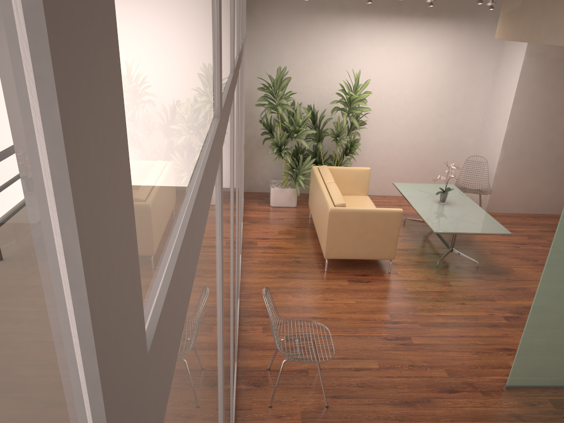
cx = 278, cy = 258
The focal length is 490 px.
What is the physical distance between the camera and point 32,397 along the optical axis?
0.18 m

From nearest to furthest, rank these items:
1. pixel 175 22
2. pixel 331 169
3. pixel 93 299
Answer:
pixel 93 299 < pixel 175 22 < pixel 331 169

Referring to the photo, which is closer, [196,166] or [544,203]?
[196,166]

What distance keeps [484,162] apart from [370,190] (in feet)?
6.22

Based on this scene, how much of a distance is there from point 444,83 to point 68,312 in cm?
844

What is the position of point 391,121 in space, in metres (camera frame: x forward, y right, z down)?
(7.92, 1.85, -2.24)

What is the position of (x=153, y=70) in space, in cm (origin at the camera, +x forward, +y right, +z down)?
(39, -10, -15)

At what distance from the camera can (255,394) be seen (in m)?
3.89

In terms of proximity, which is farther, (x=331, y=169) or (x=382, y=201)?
(x=382, y=201)

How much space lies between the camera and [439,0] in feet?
23.5

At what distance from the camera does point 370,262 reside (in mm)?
6103

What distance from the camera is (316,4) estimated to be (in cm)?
711

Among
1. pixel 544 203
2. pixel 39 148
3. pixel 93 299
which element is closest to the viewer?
pixel 39 148

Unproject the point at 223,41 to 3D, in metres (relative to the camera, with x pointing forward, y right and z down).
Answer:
(1.38, -0.16, -0.62)

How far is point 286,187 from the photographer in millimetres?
7748

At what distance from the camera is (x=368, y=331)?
4759 mm

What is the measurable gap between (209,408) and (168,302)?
2.27 ft

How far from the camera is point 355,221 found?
5.58 metres

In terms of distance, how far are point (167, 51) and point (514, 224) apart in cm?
801

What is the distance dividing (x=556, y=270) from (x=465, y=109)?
5.07 metres

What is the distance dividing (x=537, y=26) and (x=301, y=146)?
461cm

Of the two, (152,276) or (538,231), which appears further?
(538,231)

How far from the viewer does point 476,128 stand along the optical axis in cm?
805
